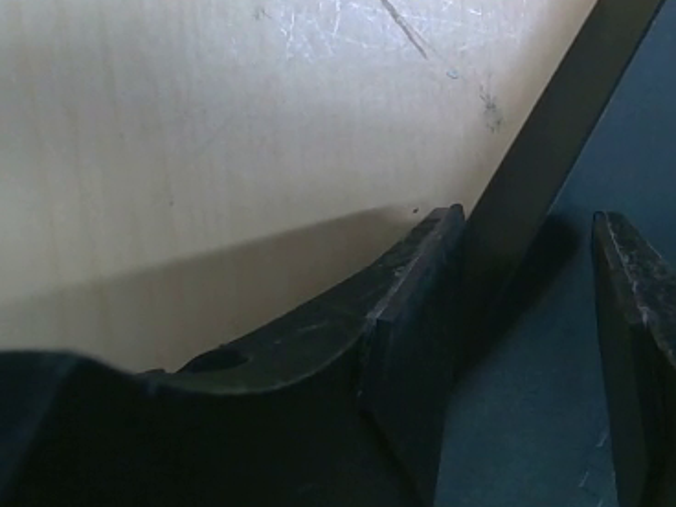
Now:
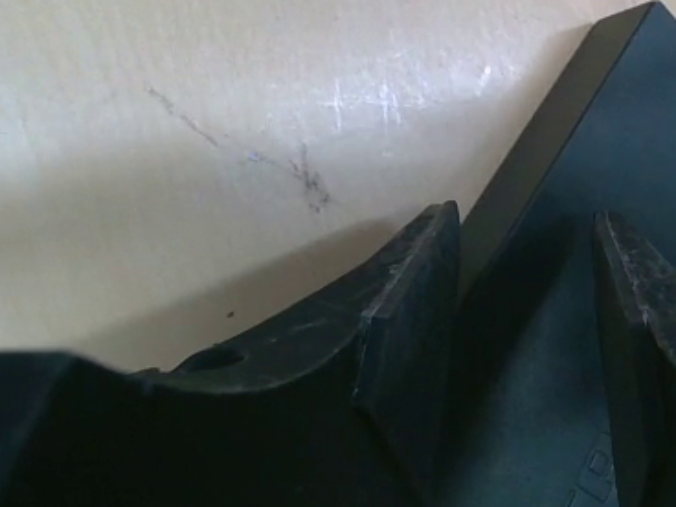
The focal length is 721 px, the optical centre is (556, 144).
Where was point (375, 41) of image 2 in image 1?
out of view
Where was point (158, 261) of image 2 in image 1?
[369, 152]
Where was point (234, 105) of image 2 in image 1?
[443, 23]
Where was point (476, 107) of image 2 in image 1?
hidden
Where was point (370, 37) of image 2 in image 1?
out of view
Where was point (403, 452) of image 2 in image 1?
on the gripper
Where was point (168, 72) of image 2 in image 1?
out of view
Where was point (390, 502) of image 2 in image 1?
on the gripper
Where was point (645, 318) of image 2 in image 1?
on the gripper
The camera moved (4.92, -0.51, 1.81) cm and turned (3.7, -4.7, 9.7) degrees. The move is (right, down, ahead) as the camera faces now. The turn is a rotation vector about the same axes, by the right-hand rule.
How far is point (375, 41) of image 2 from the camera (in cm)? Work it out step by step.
Match in image 1: out of view, so can't triangulate
Depth by eye ≈ 16.1 cm
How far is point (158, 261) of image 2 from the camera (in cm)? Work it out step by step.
Match in image 1: (369, 152)
Lens distortion: small
Corrected for the turn = (369, 152) rotated by (-3.7, 4.7, -9.7) degrees = (438, 224)
Parallax in x = 438 - 158 = 280 px
Pixels from centre = 438 - 556 = -118 px
Depth = (focal length · move right - pixels from centre · move ahead) / parallax = (721 · 4.92 - (-118) · 1.81) / 280 = (3547.32 - (-213.58)) / 280 = 3760.9 / 280 = 13.4 cm
